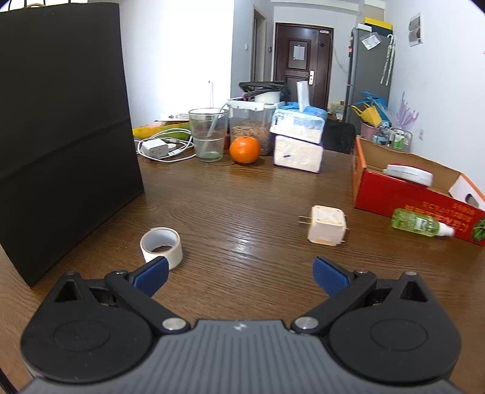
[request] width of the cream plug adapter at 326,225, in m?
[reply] Looks like 0.049 m.
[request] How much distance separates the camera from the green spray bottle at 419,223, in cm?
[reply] Estimated at 26.9 cm.
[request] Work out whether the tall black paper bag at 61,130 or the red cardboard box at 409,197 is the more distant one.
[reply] The red cardboard box is farther.
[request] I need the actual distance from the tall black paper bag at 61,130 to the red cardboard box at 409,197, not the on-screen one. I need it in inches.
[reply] Looks like 19.3 in.
